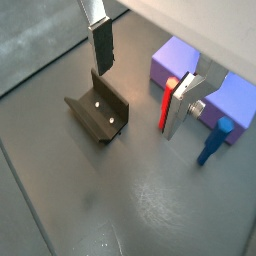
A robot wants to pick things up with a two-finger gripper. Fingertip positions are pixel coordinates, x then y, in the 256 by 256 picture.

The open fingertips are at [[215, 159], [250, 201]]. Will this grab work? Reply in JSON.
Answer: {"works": false, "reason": "misses"}

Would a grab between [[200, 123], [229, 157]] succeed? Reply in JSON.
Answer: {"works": true}

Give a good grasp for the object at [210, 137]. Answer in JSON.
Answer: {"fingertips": [[205, 127], [228, 149]]}

